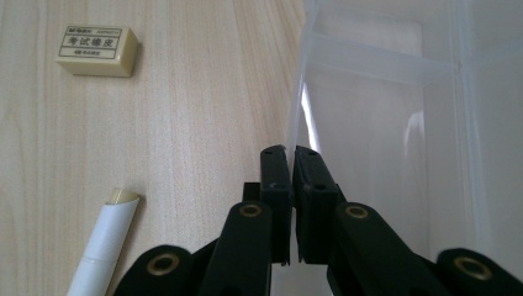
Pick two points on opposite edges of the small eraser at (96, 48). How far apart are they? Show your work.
Real size: about 2.4 cm
Edge pixels: (95, 74), (97, 26)
Size in pixels = sqrt((97 - 95)^2 + (74 - 26)^2) = 48 px
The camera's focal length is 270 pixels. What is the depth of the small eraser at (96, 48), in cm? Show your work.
Distance = focal length * real size / size in pixels = 270 * 2.4 / 48 = 13.5 cm
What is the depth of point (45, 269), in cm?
11.3
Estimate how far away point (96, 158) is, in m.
0.127
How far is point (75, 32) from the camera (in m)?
0.132
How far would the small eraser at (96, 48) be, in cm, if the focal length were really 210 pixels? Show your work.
Distance = focal length * real size / size in pixels = 210 * 2.4 / 48 = 10.5 cm
